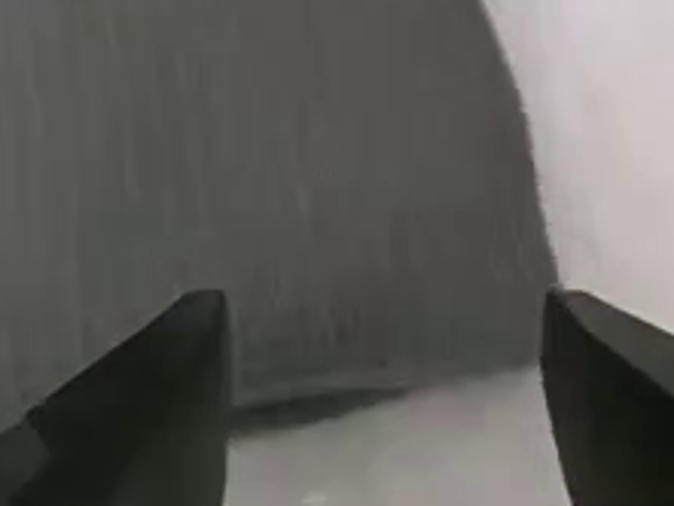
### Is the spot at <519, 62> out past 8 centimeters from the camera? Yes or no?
Yes

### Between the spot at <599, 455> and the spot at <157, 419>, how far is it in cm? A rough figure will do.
4 centimeters

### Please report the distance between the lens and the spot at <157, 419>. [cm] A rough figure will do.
8 centimeters

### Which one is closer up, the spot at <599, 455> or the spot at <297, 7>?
The spot at <599, 455>

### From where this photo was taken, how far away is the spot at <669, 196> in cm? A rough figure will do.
15 centimeters

